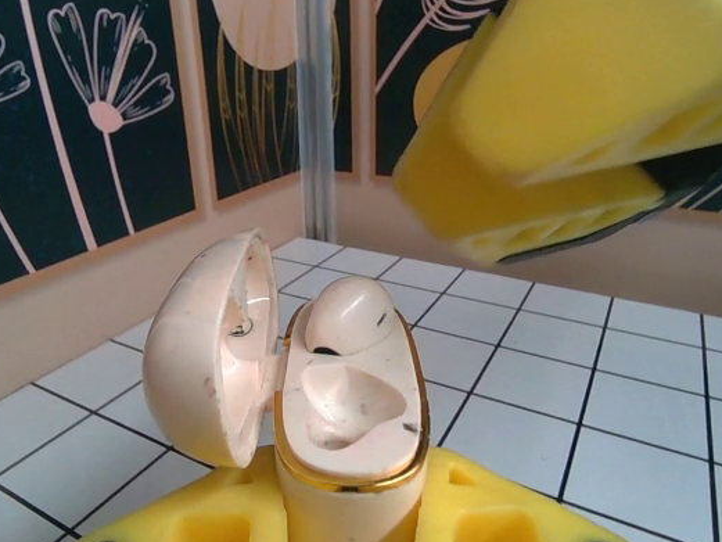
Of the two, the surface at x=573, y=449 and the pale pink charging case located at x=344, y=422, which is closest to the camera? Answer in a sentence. The pale pink charging case located at x=344, y=422 is closer to the camera.
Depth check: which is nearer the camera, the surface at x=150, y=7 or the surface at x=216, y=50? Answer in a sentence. That would be the surface at x=150, y=7.
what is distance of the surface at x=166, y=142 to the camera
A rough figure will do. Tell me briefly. Close to 26 in.
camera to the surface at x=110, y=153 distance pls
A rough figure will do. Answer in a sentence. I'd say 23 in.
